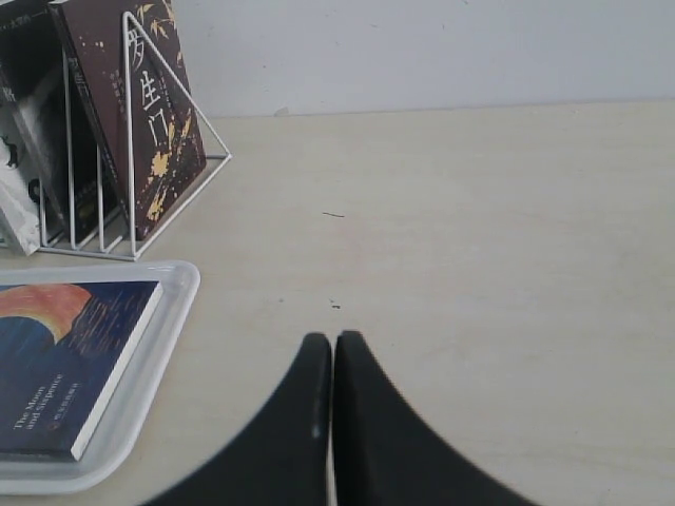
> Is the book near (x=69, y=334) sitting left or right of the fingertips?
left
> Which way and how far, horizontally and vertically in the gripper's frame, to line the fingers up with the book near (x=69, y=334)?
181mm left; 121mm down
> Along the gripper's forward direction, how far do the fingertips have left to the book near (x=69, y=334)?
215mm
